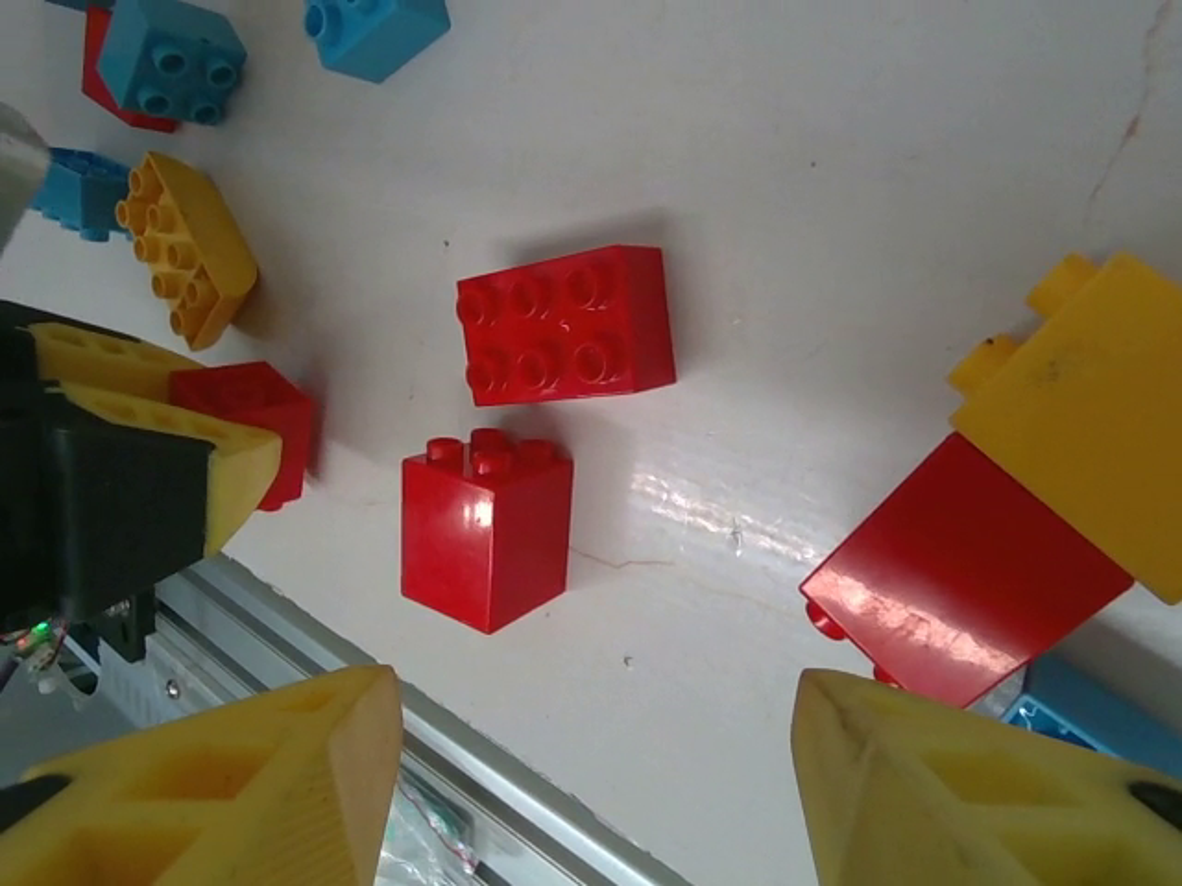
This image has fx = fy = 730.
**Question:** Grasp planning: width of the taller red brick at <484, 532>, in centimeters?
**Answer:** Approx. 4.3 centimeters

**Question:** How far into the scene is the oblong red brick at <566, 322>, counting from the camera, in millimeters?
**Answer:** Approx. 161 millimeters

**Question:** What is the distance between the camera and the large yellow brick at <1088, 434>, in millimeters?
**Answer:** Approx. 100 millimeters

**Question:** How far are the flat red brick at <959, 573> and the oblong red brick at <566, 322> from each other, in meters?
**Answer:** Approx. 0.093 meters

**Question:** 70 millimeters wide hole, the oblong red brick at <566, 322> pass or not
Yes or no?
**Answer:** Yes

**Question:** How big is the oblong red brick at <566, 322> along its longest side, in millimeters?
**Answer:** Approx. 51 millimeters

